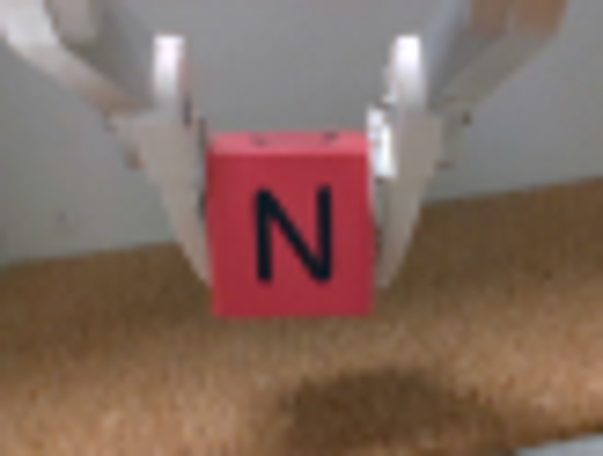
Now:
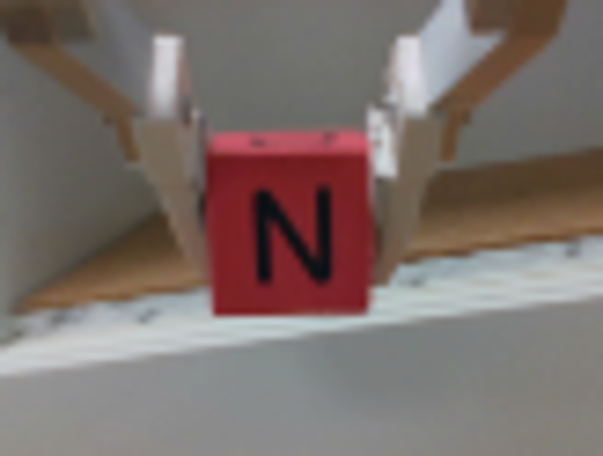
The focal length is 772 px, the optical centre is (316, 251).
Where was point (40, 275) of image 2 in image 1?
out of view
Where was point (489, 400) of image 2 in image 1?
out of view
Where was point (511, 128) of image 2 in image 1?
[490, 153]
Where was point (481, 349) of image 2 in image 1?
out of view
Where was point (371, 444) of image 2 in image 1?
out of view
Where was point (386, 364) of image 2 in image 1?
out of view
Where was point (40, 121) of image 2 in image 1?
out of view
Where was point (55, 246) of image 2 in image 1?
out of view
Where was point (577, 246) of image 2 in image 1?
out of view
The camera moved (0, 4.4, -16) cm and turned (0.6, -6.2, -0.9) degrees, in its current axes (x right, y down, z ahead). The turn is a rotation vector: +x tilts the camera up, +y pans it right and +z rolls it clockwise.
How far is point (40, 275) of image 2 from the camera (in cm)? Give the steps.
In image 1: out of view, so can't triangulate
Estimated depth ≈ 36.8 cm
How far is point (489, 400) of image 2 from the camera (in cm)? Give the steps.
In image 1: out of view, so can't triangulate
Estimated depth ≈ 28.6 cm
